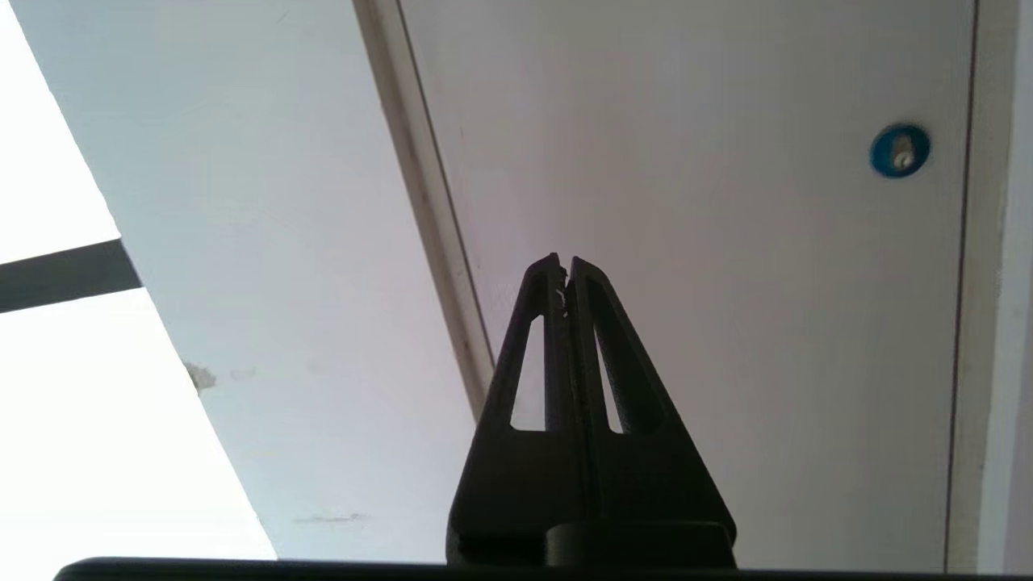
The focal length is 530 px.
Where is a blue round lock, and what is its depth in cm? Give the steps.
Location: (899, 151)
Endpoints: (900, 123), (900, 177)
Apparent size = 177 - 123 = 54 px
Physical size ≈ 5.0 cm
Depth = focal length × physical size / apparent size = 530 × 5.0 / 54 = 49.1 cm
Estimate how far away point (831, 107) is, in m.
0.502
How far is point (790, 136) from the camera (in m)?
0.516
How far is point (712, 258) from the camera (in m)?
0.570
